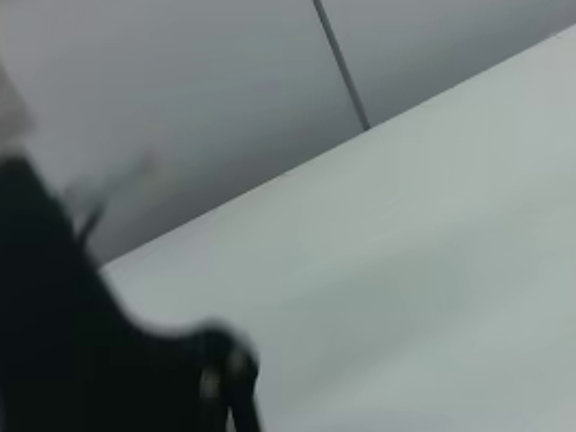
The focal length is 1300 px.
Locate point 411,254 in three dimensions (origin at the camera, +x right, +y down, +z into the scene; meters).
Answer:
(0.054, 0.017, 0.566)

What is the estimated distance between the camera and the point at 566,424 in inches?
17.28

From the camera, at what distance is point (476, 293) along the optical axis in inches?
20.59

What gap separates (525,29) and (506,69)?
0.046 m

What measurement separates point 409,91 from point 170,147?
0.134 meters

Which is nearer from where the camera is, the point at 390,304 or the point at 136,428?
the point at 136,428

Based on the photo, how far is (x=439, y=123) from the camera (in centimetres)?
66.0

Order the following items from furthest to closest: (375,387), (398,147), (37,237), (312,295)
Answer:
(398,147)
(312,295)
(375,387)
(37,237)

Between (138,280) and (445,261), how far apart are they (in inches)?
6.72

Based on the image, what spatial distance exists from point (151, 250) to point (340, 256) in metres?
0.124

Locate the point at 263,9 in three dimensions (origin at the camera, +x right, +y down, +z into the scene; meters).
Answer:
(-0.013, -0.105, 0.668)

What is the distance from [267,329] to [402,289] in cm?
6.2

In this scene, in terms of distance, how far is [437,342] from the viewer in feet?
1.657

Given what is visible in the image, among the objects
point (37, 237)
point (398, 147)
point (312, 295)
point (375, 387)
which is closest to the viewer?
point (37, 237)

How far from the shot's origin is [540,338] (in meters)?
0.483

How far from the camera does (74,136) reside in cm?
66.4

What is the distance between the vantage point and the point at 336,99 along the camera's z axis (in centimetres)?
70.0

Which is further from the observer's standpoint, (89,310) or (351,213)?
(351,213)

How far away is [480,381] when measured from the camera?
1.561 ft

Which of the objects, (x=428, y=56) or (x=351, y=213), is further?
(x=428, y=56)

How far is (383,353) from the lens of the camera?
51.4 cm

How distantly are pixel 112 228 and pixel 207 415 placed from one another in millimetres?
348

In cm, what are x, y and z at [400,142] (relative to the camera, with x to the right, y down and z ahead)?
(5.7, -3.7, 65.9)
